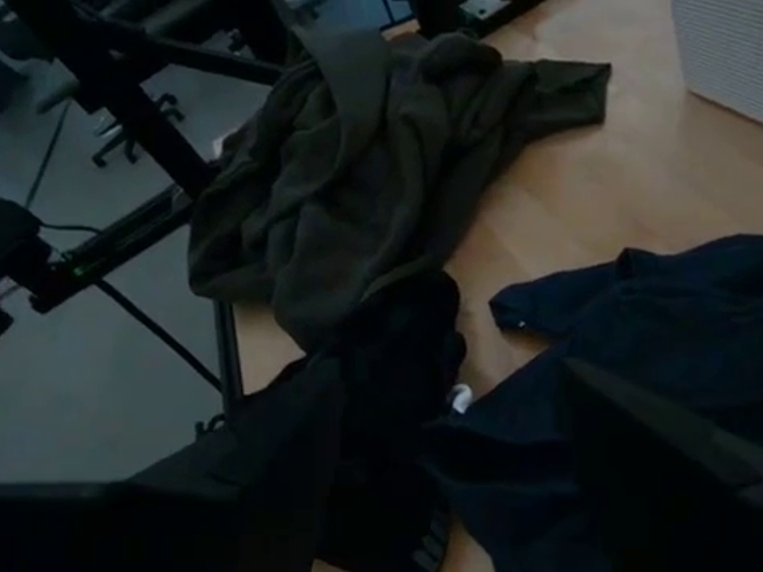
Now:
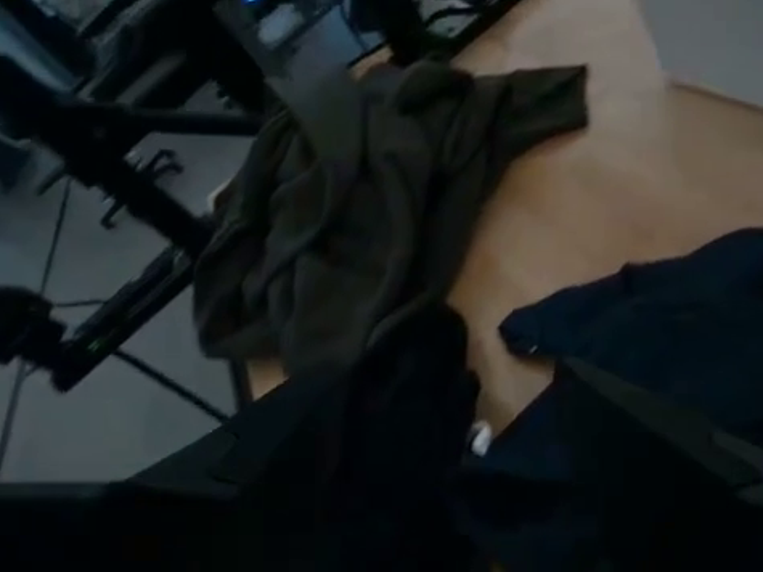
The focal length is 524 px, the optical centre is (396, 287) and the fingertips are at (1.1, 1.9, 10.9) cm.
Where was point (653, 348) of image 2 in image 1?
[640, 329]
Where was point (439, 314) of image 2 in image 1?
[435, 278]
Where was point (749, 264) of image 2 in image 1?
[742, 265]
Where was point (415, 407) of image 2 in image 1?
[401, 361]
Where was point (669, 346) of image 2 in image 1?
[656, 328]
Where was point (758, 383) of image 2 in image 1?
[736, 371]
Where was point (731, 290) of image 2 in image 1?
[722, 284]
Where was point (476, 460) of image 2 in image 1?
[452, 419]
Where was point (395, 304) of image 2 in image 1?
[394, 263]
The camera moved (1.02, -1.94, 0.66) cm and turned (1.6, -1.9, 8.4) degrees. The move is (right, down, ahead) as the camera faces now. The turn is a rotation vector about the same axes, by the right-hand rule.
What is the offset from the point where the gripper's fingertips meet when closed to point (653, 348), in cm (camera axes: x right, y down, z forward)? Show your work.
In image 1: (640, 329)
Lens distortion: small
With the camera's turn undone = (640, 329) rotated by (-1.6, 1.9, -8.4) degrees = (667, 306)
Disparity in y = 306 - 348 = -42 px
Pixels from centre = 306 - 287 = 19 px
Depth = (focal length × move down - pixels from centre × move ahead) / disparity = (524 × (-1.94) - 19 × 0.66) / (-42) = (-1016.56 - 12.54) / (-42) = -1029.1 / (-42) = 24.5 cm
Right of the camera = (x - centre x) × depth / focal length = (653 - 396) × 24.5 / 524 = 12.0 cm
Down from the camera = (y - centre y) × depth / focal length = (348 - 287) × 24.5 / 524 = 2.9 cm
From the fingertips = (right, down, depth) - fingertips = (12.0, 2.9, 24.5) - (1.1, 1.9, 10.9) = (10.9, 1.0, 13.6) cm
If I closed now, would that point be between the fingertips? no
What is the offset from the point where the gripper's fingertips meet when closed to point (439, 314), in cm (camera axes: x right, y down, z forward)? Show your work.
In image 1: (435, 278)
Lens distortion: small
With the camera's turn undone = (435, 278) rotated by (-1.6, 1.9, -8.4) degrees = (452, 286)
Disparity in y = 286 - 314 = -28 px
Pixels from centre = 286 - 287 = -1 px
Depth = (focal length × move down - pixels from centre × move ahead) / disparity = (524 × (-1.94) - (-1) × 0.66) / (-28) = (-1016.56 - (-0.66)) / (-28) = -1015.9 / (-28) = 36.3 cm
Right of the camera = (x - centre x) × depth / focal length = (439 - 396) × 36.3 / 524 = 3.0 cm
Down from the camera = (y - centre y) × depth / focal length = (314 - 287) × 36.3 / 524 = 1.9 cm
From the fingertips = (right, down, depth) - fingertips = (3.0, 1.9, 36.3) - (1.1, 1.9, 10.9) = (1.9, 0.0, 25.4) cm
If I closed now, would that point be between the fingertips? no
